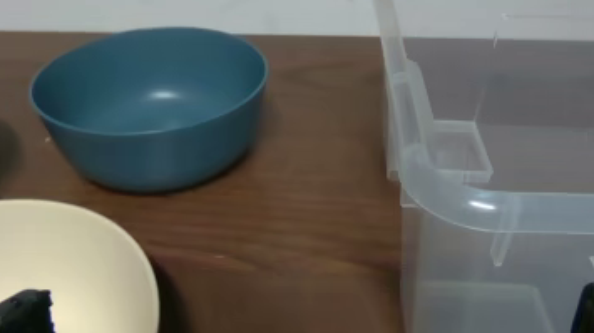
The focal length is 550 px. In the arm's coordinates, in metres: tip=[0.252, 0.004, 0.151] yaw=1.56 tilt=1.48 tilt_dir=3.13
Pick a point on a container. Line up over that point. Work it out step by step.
Container: pixel (519, 215)
Spot straight below the gripper: below the picture
Error right in the picture ≈ 0.068 m
Error up in the picture ≈ 0.065 m
Picture right, in the arm's axes = (cos(yaw), sin(yaw)) = (cos(1.56), sin(1.56)) = (0.011, 1.000)
Picture up, in the arm's axes = (-sin(yaw), cos(yaw)) = (-1.000, 0.011)
Move = error right × picture right + error up × picture up = 0.068 × (0.011, 1.000) + 0.065 × (-1.000, 0.011) = (-0.064, 0.069) m
Goal = tip + move = (0.252, 0.004) + (-0.064, 0.069) = (0.188, 0.073) m
Length of the move = √((-0.064)² + 0.069²) = 0.094 m
Lined up before the move (within 0.02 m)? 0.094 ≥ 0.02, so no
